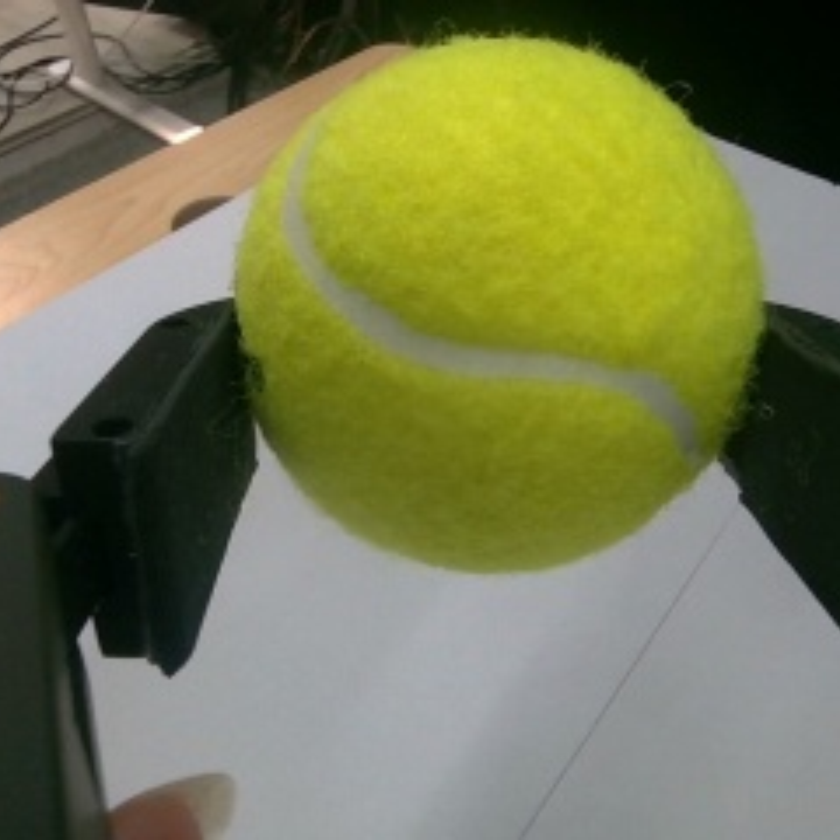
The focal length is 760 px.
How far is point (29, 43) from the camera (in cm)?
196.5
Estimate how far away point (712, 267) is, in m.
0.070
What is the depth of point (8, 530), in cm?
6.8
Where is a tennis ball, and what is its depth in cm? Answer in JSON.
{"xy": [498, 309], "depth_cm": 6.5}
